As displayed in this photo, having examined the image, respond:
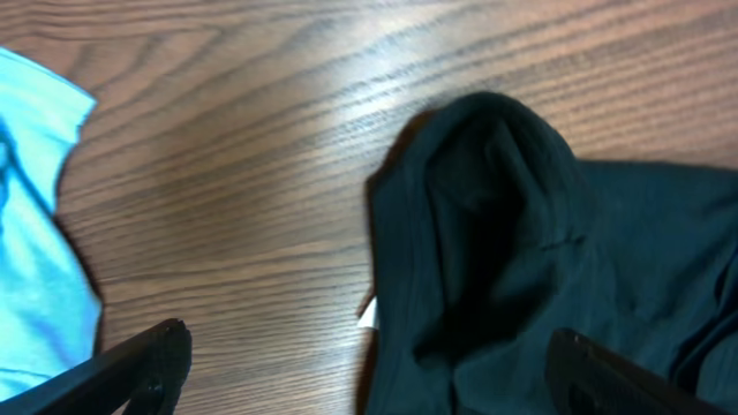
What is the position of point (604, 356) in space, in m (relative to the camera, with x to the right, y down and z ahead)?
(0.047, 0.030, 0.075)

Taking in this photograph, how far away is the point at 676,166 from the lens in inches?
9.49

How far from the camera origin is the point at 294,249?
0.22m

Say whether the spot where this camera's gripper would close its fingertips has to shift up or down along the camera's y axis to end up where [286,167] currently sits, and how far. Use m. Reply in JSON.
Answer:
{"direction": "up", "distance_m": 0.056}

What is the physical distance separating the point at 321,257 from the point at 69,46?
0.531 ft

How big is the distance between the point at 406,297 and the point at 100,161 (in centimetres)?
18.2

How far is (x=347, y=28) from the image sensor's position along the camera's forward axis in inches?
7.59

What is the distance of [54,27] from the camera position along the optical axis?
174mm

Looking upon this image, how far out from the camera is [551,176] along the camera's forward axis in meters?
0.16

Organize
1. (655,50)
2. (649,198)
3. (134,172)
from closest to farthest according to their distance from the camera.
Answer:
(134,172) < (655,50) < (649,198)

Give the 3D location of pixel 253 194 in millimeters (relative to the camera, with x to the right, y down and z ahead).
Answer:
(-65, -8, 206)

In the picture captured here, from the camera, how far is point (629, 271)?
24.8 centimetres

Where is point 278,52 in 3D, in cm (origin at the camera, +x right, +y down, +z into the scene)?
(-4.7, -8.0, 19.1)

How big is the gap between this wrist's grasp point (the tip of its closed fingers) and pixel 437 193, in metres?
0.12

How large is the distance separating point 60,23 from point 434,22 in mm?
181

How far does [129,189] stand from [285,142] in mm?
85

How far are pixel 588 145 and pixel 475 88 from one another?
82 mm

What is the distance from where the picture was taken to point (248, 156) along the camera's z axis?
7.90 inches

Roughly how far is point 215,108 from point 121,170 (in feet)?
0.19

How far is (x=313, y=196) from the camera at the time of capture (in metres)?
0.21

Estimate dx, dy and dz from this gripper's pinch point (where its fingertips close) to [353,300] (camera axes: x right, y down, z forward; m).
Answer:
(-0.010, 0.023, 0.135)

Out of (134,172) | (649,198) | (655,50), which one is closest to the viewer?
(134,172)

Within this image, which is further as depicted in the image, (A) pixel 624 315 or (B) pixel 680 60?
(A) pixel 624 315

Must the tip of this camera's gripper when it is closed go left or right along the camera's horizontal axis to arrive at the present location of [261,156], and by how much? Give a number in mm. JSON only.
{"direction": "left", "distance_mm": 58}

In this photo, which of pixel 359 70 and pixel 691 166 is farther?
pixel 691 166

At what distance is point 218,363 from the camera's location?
22.8cm

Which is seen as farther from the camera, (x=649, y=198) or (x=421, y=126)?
(x=649, y=198)
